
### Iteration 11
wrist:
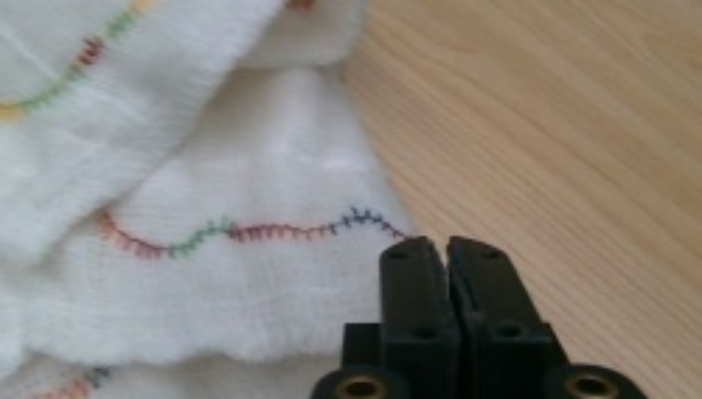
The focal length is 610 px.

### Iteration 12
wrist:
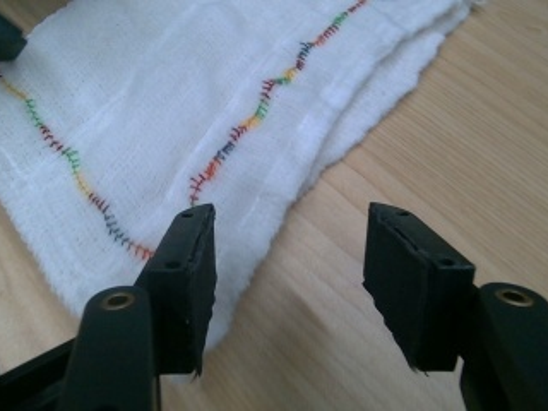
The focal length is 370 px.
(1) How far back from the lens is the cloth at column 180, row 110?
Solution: 153 millimetres.
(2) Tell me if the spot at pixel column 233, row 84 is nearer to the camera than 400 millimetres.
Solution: Yes.
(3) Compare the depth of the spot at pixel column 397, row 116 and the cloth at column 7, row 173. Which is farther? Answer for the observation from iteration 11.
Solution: The spot at pixel column 397, row 116.
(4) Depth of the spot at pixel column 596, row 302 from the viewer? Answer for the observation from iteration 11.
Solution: 158 millimetres.
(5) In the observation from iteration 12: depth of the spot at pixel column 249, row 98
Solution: 162 millimetres.
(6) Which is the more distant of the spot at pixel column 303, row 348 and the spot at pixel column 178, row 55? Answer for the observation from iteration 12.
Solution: The spot at pixel column 178, row 55.
